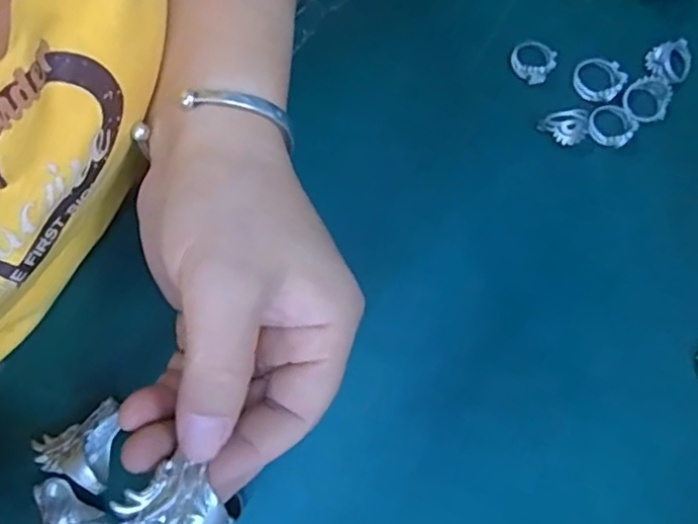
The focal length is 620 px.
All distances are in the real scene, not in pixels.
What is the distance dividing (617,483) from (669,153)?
16.1 cm

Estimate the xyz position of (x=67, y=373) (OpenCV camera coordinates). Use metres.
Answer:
(-0.129, 0.051, 0.273)

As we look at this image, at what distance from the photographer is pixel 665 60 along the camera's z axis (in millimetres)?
324

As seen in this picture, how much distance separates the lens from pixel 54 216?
0.669 feet

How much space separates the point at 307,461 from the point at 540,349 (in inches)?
4.74

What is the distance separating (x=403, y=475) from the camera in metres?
0.287

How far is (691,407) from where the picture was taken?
0.982 ft

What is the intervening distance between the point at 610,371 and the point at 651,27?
17.7cm

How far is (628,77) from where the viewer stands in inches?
12.64

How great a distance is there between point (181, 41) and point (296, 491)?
7.72 inches

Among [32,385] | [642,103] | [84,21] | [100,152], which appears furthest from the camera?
[642,103]

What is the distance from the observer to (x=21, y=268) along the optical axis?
0.204 meters

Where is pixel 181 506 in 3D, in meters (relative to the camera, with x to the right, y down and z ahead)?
(-0.049, 0.072, 0.178)

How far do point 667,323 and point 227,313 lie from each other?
0.748ft

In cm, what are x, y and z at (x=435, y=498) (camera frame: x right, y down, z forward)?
(3.9, 10.7, 28.6)

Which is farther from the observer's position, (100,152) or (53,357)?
(53,357)

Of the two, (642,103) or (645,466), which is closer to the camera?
(645,466)

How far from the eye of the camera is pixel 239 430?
19.3cm

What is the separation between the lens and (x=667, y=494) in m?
0.293

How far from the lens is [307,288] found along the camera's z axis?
0.622ft

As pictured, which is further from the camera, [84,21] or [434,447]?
[434,447]

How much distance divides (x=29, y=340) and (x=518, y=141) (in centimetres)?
25.5

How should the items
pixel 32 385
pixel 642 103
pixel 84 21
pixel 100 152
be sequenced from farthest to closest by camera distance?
pixel 642 103, pixel 32 385, pixel 100 152, pixel 84 21
